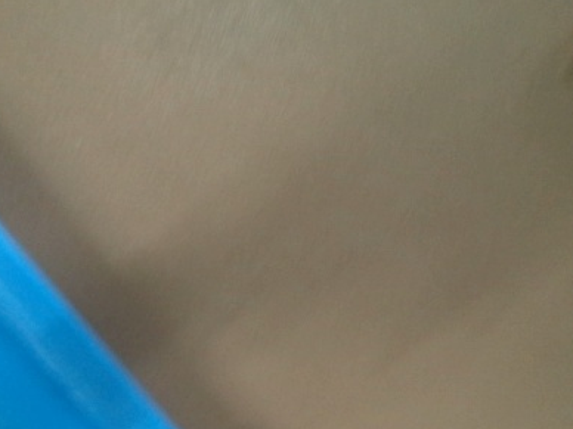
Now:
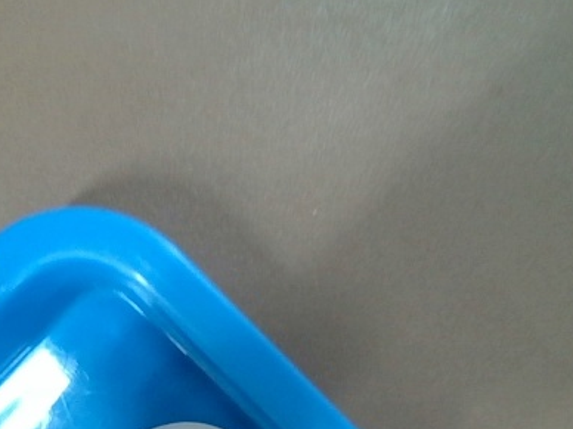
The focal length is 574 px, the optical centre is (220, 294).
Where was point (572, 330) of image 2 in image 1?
[287, 273]
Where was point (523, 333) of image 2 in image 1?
[249, 271]
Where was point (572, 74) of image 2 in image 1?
[307, 62]
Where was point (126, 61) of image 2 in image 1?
out of view
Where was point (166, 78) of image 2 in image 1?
out of view
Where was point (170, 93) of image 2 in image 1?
out of view
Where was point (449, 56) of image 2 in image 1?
[212, 25]
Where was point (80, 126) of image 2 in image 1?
out of view
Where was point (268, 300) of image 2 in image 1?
[32, 215]
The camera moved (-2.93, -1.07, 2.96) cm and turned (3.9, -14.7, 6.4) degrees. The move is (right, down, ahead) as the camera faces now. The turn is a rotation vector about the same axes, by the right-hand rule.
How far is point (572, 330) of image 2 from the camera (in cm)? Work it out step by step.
Same point in image 1: (287, 273)
Lens distortion: small
With the camera's turn undone = (287, 273) rotated by (-3.9, 14.7, -6.4) degrees = (443, 296)
Parallax in x = 443 - 572 = -129 px
Pixels from centre = 443 - 220 = 223 px
Depth = (focal length × move right - pixels from centre × move ahead) / parallax = (574 × (-2.93) - 223 × 2.96) / (-129) = (-1681.82 - 660.08) / (-129) = -2341.9 / (-129) = 18.2 cm
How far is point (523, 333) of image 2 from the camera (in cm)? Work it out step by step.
Same point in image 1: (249, 271)
Lens distortion: small
With the camera's turn undone = (249, 271) rotated by (-3.9, 14.7, -6.4) degrees = (401, 298)
Parallax in x = 401 - 523 = -122 px
Pixels from centre = 401 - 220 = 181 px
Depth = (focal length × move right - pixels from centre × move ahead) / parallax = (574 × (-2.93) - 181 × 2.96) / (-122) = (-1681.82 - 535.76) / (-122) = -2217.58 / (-122) = 18.2 cm
